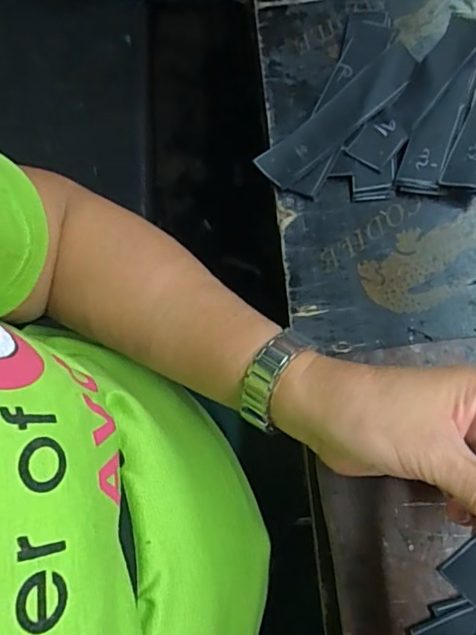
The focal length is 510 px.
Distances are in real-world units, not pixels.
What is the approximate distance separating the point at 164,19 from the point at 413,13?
986 millimetres

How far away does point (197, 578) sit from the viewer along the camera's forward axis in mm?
276

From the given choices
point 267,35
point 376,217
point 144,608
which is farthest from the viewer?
point 267,35

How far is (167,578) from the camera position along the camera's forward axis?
10.45 inches

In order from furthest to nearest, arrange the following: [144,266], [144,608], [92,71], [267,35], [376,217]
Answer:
[92,71]
[267,35]
[376,217]
[144,266]
[144,608]

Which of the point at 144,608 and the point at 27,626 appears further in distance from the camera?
the point at 144,608

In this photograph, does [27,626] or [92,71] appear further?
[92,71]

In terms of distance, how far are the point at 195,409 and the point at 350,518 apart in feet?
0.436

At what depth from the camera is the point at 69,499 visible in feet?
0.675

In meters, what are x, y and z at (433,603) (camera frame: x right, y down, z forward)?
(0.105, 0.155, 0.250)

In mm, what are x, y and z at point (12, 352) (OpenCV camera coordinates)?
(-89, 16, 222)

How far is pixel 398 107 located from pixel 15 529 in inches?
12.86

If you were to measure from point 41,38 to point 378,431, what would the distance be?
718 millimetres

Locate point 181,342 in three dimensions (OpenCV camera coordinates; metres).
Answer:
(-0.028, 0.015, 0.279)

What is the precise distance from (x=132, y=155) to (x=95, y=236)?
0.489 meters

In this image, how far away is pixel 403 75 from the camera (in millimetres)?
354

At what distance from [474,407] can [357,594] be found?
126 millimetres

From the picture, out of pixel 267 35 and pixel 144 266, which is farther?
pixel 267 35

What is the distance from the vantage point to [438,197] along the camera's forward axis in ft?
1.085

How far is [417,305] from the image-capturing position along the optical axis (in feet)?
1.035

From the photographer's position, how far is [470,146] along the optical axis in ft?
1.065

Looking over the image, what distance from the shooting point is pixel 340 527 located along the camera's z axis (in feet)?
0.888

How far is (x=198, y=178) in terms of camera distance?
1224 millimetres
